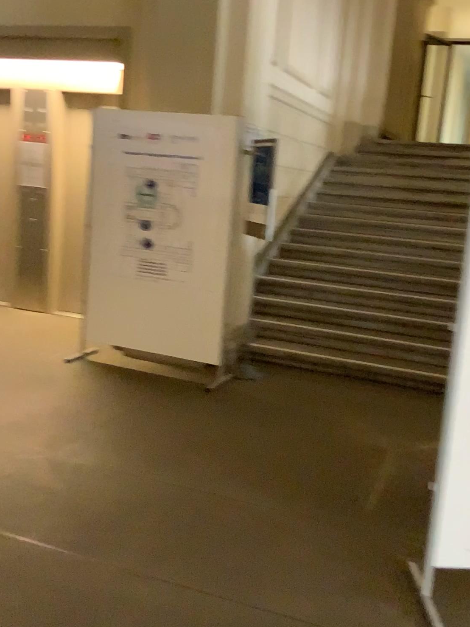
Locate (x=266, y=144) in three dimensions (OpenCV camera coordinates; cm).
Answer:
(23, -124, 488)

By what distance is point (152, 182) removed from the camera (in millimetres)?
4979

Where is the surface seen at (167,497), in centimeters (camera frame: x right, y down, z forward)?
(-31, 86, 320)

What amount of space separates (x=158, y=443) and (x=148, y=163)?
217cm

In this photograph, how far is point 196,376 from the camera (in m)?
4.99

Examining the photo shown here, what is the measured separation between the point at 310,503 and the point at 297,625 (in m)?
0.91

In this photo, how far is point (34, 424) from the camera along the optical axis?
3.95 meters

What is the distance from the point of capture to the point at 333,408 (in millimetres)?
4636

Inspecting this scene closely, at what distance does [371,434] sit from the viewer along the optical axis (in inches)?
166

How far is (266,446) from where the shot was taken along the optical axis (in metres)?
3.88

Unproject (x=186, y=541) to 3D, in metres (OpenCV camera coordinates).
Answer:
(-0.20, 0.94, 2.83)

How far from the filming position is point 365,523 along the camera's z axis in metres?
3.09

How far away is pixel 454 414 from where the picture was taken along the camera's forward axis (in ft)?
7.91

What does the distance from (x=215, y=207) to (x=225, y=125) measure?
1.90 ft

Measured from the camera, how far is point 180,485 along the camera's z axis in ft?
10.9
